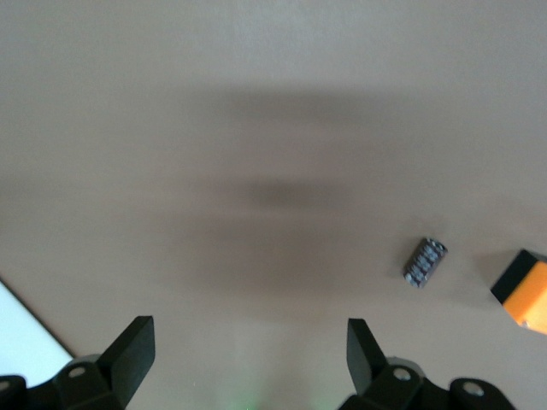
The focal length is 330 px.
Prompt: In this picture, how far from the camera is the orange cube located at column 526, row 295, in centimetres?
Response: approx. 40.8 cm

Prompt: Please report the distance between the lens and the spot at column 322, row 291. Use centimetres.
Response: approx. 47.8 cm

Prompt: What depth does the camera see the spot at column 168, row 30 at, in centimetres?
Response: approx. 34.3 cm

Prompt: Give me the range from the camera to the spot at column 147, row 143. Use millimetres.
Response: approx. 395 mm

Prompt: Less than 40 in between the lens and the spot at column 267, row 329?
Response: yes

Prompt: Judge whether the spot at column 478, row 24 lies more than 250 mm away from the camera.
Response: yes

